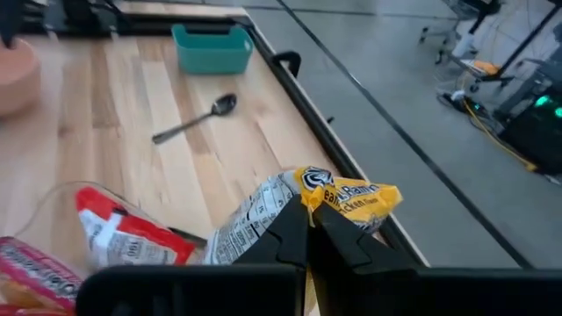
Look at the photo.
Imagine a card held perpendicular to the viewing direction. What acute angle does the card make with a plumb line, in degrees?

46 deg

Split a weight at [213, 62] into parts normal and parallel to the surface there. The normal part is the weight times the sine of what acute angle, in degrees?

4 deg

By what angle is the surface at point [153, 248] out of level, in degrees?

33 deg

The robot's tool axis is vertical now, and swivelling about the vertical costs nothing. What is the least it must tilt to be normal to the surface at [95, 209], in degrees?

22 deg

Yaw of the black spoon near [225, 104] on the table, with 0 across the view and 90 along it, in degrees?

45 deg

